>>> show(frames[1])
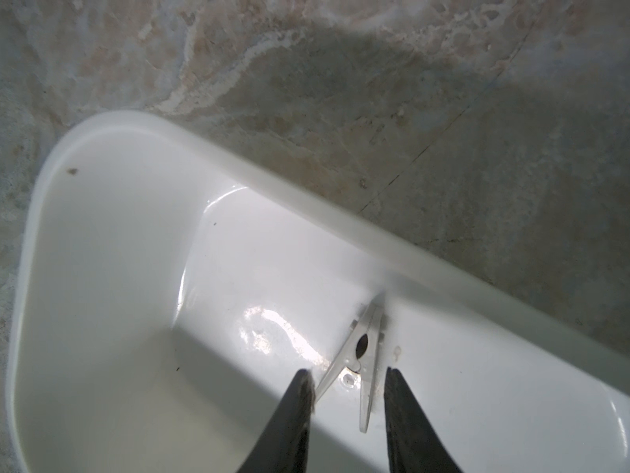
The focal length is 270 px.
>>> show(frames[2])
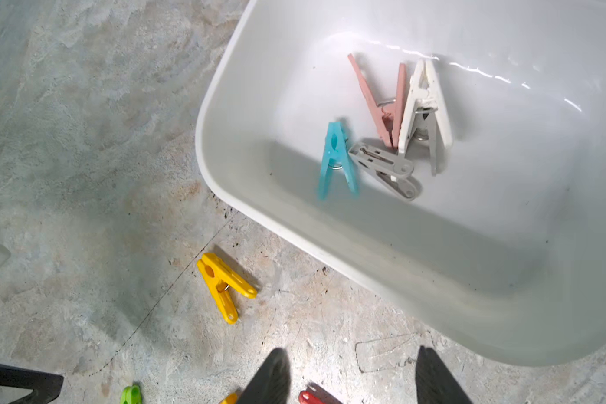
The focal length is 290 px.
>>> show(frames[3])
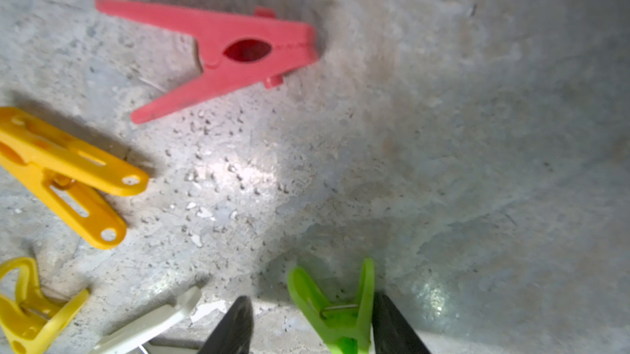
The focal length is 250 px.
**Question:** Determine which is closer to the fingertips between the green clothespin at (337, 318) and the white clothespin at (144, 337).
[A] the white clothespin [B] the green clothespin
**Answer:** [B]

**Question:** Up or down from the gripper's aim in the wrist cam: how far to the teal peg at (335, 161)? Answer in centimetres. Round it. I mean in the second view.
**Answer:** up by 1cm

